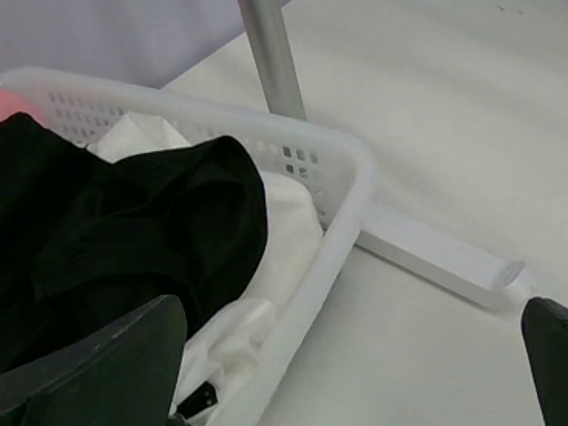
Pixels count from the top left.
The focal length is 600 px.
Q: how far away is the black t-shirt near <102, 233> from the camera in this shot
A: about 28.5 centimeters
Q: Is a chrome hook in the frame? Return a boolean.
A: false
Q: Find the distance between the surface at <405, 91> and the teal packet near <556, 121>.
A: The camera can't see the teal packet from here.
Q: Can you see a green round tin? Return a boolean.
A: false
